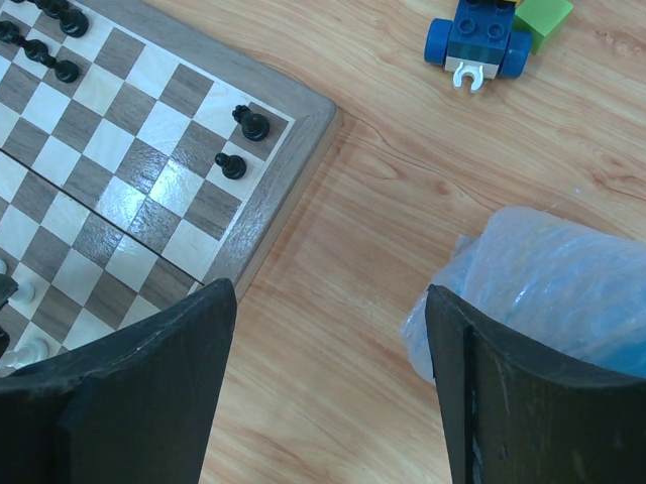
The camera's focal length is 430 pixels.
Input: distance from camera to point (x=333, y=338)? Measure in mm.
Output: ~287 mm
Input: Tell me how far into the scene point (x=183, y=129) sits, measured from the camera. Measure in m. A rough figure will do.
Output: ~0.30 m
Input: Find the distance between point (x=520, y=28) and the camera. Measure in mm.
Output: ~258 mm
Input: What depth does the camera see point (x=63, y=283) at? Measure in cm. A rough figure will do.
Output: ~31 cm
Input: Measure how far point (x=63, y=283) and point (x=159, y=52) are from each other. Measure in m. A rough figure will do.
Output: ~0.17 m
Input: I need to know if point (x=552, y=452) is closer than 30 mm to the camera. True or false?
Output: False
